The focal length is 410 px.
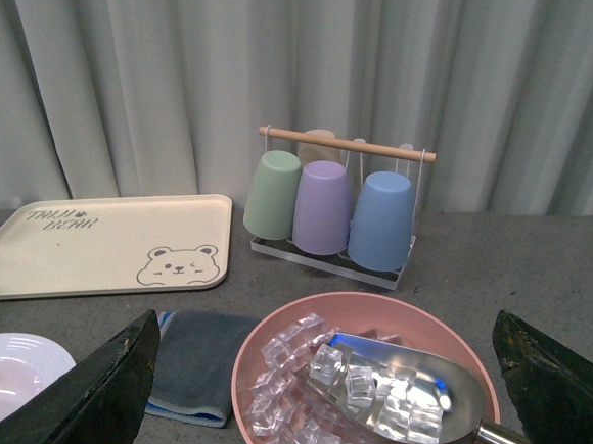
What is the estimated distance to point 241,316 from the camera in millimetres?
482

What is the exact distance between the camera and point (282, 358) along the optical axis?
1.183 feet

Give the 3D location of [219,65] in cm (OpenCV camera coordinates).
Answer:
(-12.1, -24.4, 63.5)

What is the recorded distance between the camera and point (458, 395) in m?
0.30

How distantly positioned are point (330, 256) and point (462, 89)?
1.211ft

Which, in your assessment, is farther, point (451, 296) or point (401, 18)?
point (401, 18)

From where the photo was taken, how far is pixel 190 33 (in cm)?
62.2

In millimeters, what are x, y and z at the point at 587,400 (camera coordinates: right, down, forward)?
(52, 32, 73)

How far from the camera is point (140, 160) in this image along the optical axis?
70.4 centimetres

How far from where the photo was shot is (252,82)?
0.64m

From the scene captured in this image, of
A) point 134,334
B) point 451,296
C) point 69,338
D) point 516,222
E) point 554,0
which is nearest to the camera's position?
point 134,334

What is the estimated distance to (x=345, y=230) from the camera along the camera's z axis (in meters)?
0.53

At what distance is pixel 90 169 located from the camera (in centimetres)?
71.0

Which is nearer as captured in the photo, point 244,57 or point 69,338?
point 69,338

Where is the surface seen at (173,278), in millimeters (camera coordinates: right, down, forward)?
(-173, 79, 566)

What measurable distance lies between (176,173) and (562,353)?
71.8 centimetres

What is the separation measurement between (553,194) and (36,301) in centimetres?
86.8

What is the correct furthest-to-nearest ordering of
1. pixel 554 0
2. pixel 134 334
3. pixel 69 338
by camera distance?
pixel 554 0, pixel 69 338, pixel 134 334

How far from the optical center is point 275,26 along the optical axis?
610 millimetres

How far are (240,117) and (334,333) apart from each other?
42.2 cm

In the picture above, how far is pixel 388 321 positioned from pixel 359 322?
2.8 cm

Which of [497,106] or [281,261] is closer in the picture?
[281,261]

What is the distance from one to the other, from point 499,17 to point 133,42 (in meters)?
0.55
